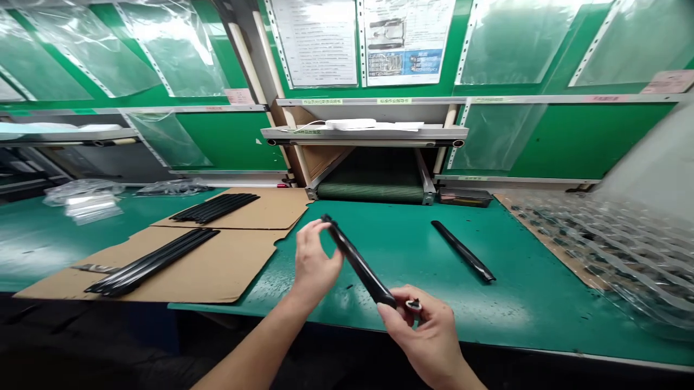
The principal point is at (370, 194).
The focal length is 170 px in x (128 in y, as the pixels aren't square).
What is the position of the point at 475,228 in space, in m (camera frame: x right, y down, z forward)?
(0.332, 0.142, 0.546)

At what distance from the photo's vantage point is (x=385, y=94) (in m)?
0.548

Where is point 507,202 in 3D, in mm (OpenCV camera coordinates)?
(518, 42, 652)

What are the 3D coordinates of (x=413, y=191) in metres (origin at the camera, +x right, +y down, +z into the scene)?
(0.161, -0.015, 0.650)

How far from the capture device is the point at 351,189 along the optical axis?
67.8 centimetres

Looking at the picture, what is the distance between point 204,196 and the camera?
88.4 centimetres

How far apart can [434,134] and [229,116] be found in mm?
778

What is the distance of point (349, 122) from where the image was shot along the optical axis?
19.74 inches

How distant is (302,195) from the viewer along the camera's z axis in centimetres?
77.7

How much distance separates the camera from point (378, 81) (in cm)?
52.1

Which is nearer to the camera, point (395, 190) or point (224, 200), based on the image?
point (395, 190)

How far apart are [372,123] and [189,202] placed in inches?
40.69

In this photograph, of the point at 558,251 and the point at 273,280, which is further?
the point at 558,251

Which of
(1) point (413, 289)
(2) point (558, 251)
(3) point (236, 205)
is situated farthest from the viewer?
(3) point (236, 205)

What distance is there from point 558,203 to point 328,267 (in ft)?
2.542

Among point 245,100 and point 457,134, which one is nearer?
point 457,134

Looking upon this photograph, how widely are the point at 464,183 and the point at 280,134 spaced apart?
74.2 centimetres

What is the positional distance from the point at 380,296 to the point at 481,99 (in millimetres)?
709

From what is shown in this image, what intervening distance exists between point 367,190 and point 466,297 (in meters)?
0.479

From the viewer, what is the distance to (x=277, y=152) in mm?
763

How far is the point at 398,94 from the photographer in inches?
21.46

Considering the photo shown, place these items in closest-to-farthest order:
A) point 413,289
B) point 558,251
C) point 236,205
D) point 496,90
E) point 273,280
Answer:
point 413,289 → point 273,280 → point 558,251 → point 496,90 → point 236,205

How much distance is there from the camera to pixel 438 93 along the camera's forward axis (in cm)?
53.2
